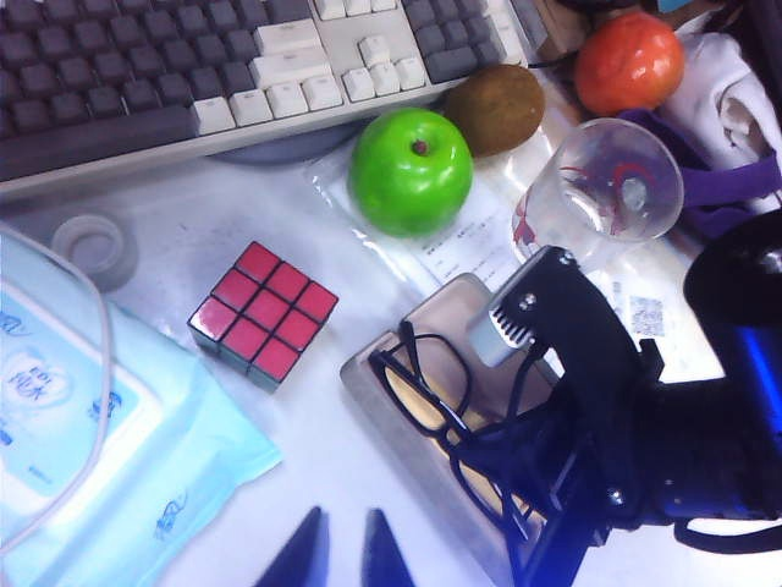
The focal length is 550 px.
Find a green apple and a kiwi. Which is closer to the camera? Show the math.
Green apple: pixel (411, 168), depth ≈ 32.8 cm
Kiwi: pixel (495, 109), depth ≈ 37.0 cm
Compare the depths: 32.8 < 37.0
Closer: green apple
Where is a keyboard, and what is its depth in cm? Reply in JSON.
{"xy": [115, 86], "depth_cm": 32.1}
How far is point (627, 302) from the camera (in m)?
0.414
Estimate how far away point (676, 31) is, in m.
0.475
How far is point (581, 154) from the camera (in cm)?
36.8
